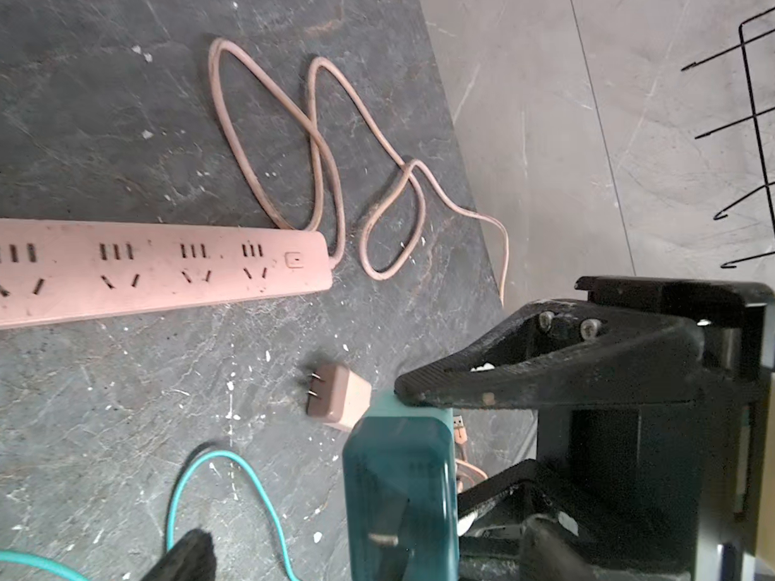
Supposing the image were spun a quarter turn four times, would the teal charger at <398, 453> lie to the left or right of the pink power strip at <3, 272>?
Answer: right
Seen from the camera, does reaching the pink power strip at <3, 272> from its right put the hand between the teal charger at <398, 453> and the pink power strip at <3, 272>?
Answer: yes
